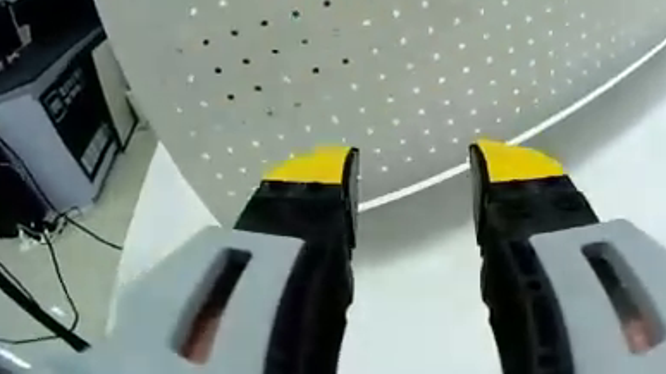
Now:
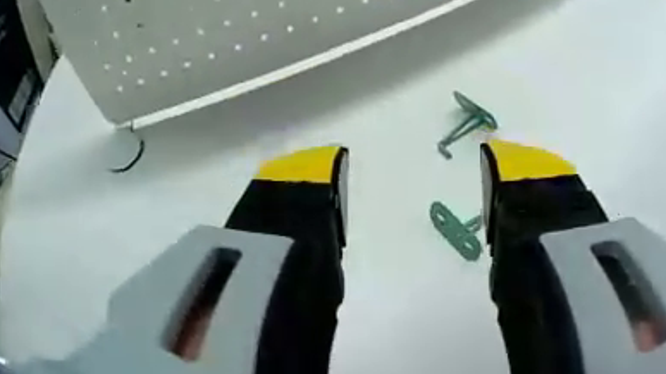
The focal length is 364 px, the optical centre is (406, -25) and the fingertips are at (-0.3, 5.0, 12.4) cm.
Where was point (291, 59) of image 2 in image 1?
[396, 175]
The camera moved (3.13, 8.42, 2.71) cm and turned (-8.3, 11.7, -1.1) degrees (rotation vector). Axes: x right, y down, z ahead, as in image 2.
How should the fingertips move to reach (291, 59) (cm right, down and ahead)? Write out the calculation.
In image 1: (396, 175)
Lens distortion: too large to triangulate
Depth ~ 32.8 cm
Right of the camera ~ -10.9 cm
Down from the camera ~ 7.9 cm
From the fingertips = (right, down, depth) - fingertips = (-10.9, 7.9, 32.8) - (-0.3, 5.0, 12.4) = (-10.6, 2.9, 20.4) cm
Between the fingers? no
